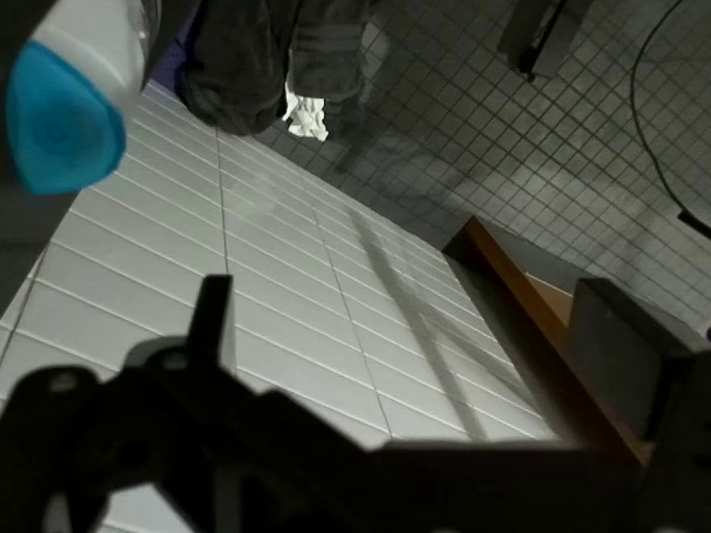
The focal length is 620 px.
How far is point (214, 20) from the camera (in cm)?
129.1
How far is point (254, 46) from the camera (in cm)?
130.0
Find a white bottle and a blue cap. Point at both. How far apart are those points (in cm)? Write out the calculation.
White bottle: pixel (81, 61), depth: about 19.8 cm
Blue cap: pixel (62, 118), depth: about 19.4 cm
Offset in the image plane: about 2.0 cm
Depth offset = 19.8 - 19.4 = 0.4 cm
Total distance = sqrt(offset in the image plane^2 + depth offset^2) = sqrt(2.0^2 + 0.4^2) = 2.0 cm
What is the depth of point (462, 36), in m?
1.43
